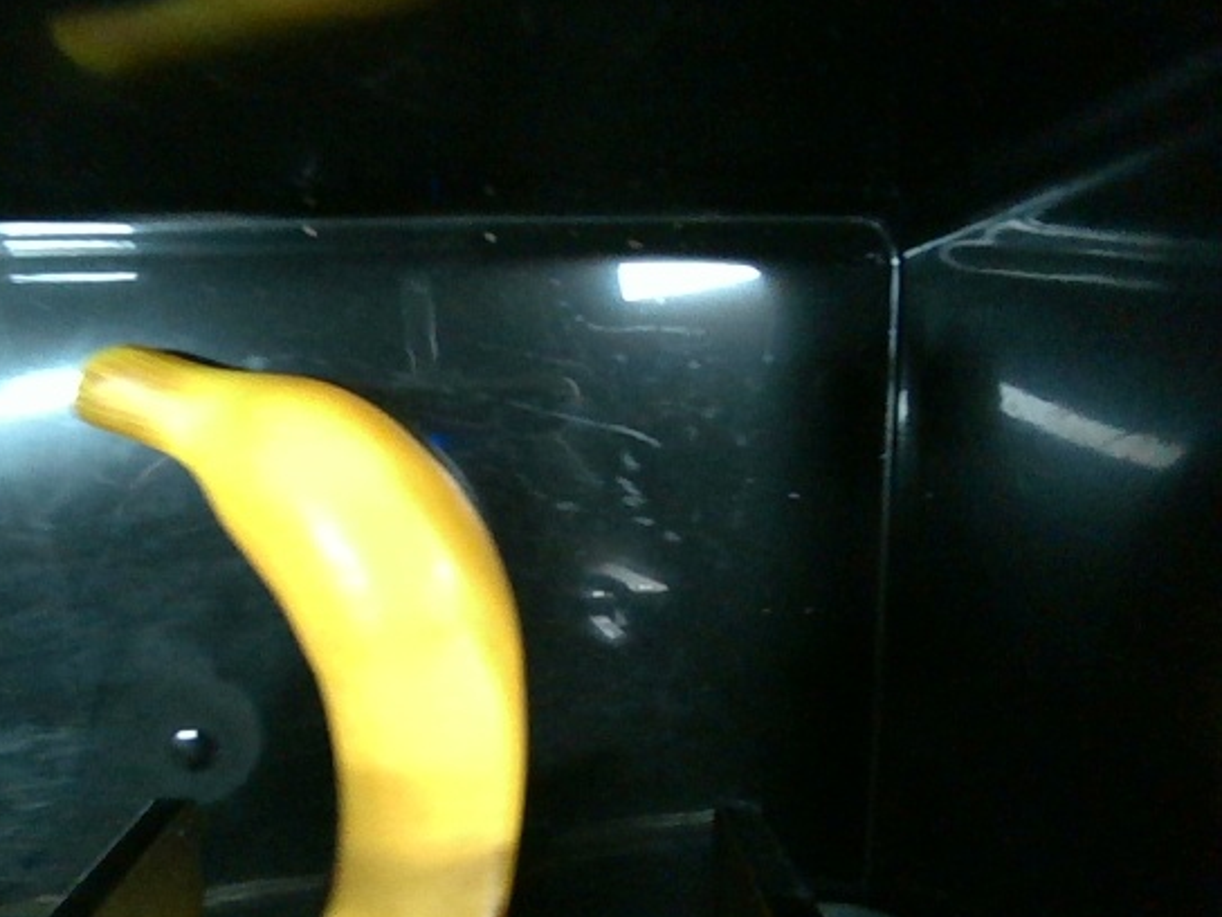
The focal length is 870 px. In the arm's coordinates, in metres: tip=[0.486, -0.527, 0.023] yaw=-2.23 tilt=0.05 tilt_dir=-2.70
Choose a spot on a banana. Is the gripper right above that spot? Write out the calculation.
Banana: pixel (394, 646)
Where the gripper would land: (455, 851)
Offset right in the image ~ -0.008 m
Offset up in the image ~ 0.044 m
Image right, in the arm's axes = (cos(yaw), sin(yaw)) = (cos(-2.23), sin(-2.23)) = (-0.612, -0.790)
Image up, in the arm's axes = (-sin(yaw), cos(yaw)) = (0.790, -0.612)
Move = offset right * image right + offset up * image up = -0.008 * (-0.612, -0.790) + 0.044 * (0.790, -0.612) = (0.040, -0.021) m
Goal = tip + move = (0.486, -0.527) + (0.040, -0.021) = (0.526, -0.548) m
Length of the move = sqrt(0.040**2 + (-0.021)**2) = 0.045 m
Lined up (within 0.02 m)? 0.045 >= 0.02, so no
